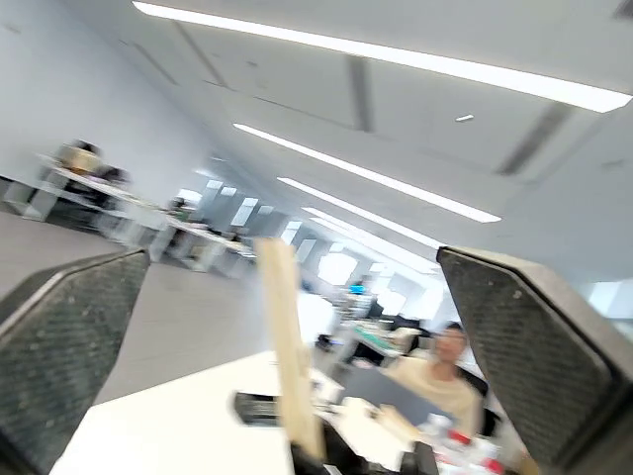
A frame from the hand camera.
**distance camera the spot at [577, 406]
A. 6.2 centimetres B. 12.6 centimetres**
A.

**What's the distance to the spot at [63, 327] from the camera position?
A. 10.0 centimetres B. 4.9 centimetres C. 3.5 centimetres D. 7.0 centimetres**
D.

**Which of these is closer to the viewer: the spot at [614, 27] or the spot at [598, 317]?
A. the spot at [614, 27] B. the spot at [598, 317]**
B.

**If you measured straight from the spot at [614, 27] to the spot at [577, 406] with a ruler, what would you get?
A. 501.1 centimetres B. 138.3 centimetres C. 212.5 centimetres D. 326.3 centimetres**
C.

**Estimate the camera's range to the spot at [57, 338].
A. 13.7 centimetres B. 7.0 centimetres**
B.

